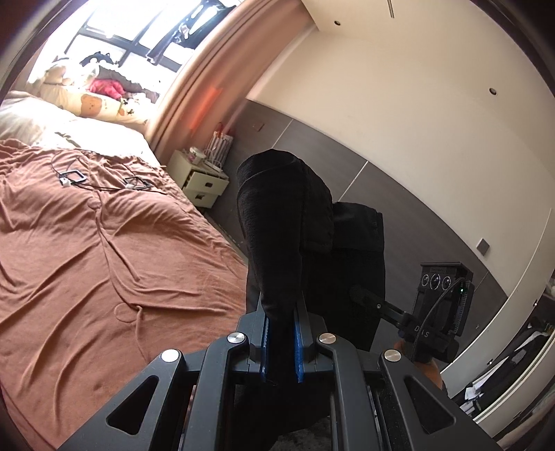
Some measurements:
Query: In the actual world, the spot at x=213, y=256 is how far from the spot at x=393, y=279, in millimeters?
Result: 1112 millimetres
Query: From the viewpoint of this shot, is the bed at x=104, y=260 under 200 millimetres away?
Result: nope
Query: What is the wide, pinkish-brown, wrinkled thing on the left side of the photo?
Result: A bed cover
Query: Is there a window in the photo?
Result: Yes, there is a window at the top left.
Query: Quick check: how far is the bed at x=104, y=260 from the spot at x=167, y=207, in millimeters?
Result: 315 millimetres
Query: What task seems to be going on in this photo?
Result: Someone seems to be handling a piece of black cloth with a gripper.
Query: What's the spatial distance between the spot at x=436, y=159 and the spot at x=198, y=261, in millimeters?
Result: 1513 millimetres
